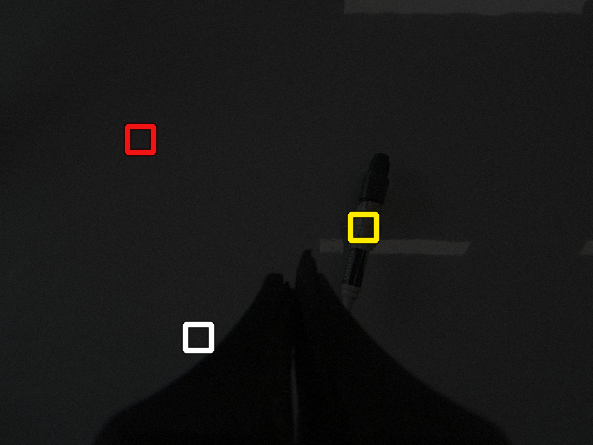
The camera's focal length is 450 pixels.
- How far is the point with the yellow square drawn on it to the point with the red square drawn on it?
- 197 mm
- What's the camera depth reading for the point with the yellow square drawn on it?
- 346 mm
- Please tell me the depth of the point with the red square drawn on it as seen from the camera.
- 378 mm
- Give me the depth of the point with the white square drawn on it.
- 352 mm
